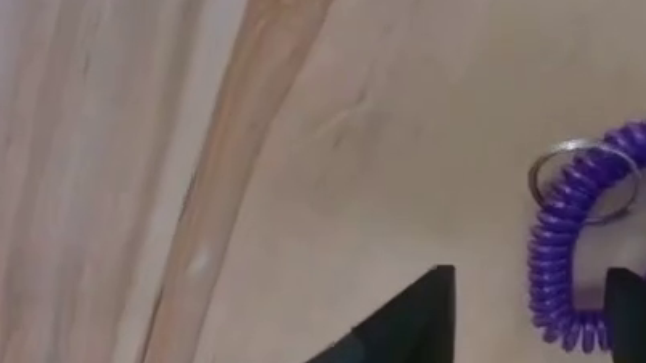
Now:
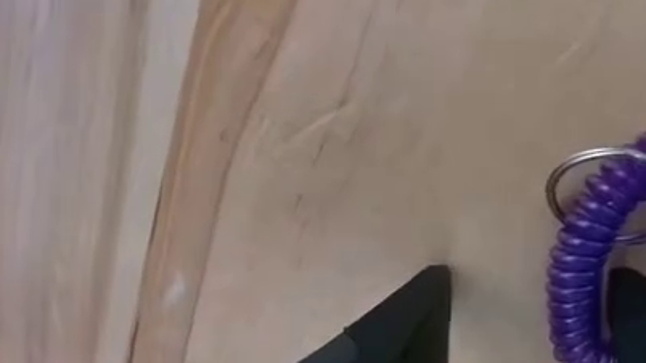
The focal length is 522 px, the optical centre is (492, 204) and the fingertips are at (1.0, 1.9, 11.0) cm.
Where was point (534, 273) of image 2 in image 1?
[514, 249]
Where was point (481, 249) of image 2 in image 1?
[469, 229]
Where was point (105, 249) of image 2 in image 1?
[142, 224]
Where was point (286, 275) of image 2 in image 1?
[299, 248]
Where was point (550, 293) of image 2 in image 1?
[531, 266]
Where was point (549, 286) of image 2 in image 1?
[529, 260]
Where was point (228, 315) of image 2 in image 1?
[247, 284]
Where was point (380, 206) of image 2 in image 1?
[384, 191]
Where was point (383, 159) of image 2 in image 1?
[389, 151]
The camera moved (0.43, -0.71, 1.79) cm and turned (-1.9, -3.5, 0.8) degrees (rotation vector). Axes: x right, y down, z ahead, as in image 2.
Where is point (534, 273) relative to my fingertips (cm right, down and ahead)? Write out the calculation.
Match in image 1: (514, 249)
Lens distortion: small
Corrected for the turn = (514, 249) rotated by (1.9, 3.5, -0.8) degrees = (546, 231)
Disparity in y = 231 - 273 = -42 px
Pixels from centre = 231 - 204 = 27 px
Depth = (focal length × move down - pixels from centre × move ahead) / disparity = (522 × (-0.71) - 27 × 1.79) / (-42) = (-370.62 - 48.33) / (-42) = -418.95 / (-42) = 10.0 cm
Right of the camera = (x - centre x) × depth / focal length = (534 - 492) × 10.0 / 522 = 0.8 cm
Down from the camera = (y - centre y) × depth / focal length = (273 - 204) × 10.0 / 522 = 1.3 cm
Offset = (right, down, depth) - fingertips = (0.8, 1.3, 10.0) - (1.0, 1.9, 11.0) = (-0.2, -0.6, -1.0) cm
Would closing now pinch that exact spot? yes
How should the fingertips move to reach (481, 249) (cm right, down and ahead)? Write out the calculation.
Match in image 1: (469, 229)
Lens distortion: small
Corrected for the turn = (469, 229) rotated by (1.9, 3.5, -0.8) degrees = (501, 212)
Disparity in y = 212 - 249 = -37 px
Pixels from centre = 212 - 204 = 8 px
Depth = (focal length × move down - pixels from centre × move ahead) / disparity = (522 × (-0.71) - 8 × 1.79) / (-37) = (-370.62 - 14.32) / (-37) = -384.94 / (-37) = 10.4 cm
Right of the camera = (x - centre x) × depth / focal length = (481 - 492) × 10.4 / 522 = -0.2 cm
Down from the camera = (y - centre y) × depth / focal length = (249 - 204) × 10.4 / 522 = 0.9 cm
Offset = (right, down, depth) - fingertips = (-0.2, 0.9, 10.4) - (1.0, 1.9, 11.0) = (-1.2, -1.0, -0.6) cm
Would closing now pinch that exact spot? maybe
